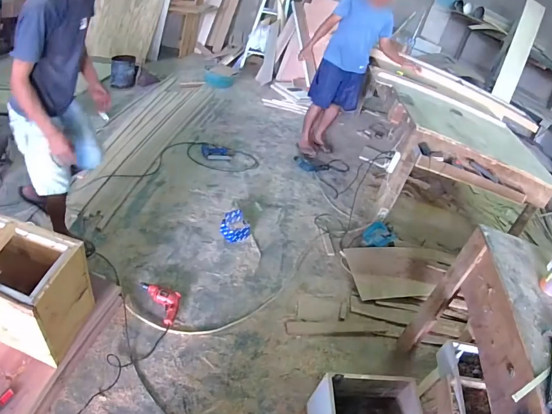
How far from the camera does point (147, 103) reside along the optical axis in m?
3.781

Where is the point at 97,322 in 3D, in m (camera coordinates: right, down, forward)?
(-0.799, 0.475, 1.484)

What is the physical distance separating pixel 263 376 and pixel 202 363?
272 mm

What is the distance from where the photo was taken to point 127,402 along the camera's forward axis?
1.269 m

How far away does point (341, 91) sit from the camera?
2946 millimetres

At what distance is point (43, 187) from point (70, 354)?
2.379ft

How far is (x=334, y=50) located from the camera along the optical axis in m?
2.793

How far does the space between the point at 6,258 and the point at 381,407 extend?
1929 millimetres

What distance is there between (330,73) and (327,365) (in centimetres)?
222.2

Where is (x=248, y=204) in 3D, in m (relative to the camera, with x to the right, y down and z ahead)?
(-0.179, -0.015, 2.462)

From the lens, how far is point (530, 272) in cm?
116.7

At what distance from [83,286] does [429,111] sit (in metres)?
2.146

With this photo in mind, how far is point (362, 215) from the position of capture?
2.588 m

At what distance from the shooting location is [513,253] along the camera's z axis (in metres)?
1.240

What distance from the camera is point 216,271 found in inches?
75.34

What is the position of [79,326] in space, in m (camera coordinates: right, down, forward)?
(-0.806, 0.444, 1.328)

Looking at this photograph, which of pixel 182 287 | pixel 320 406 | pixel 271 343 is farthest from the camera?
pixel 182 287

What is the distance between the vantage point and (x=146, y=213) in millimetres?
2166

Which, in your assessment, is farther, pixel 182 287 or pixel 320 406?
pixel 182 287

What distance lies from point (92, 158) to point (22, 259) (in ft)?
1.929

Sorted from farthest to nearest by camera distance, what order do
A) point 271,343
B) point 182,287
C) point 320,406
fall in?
point 182,287
point 271,343
point 320,406

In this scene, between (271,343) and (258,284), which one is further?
(258,284)

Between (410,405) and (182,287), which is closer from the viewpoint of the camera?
(410,405)
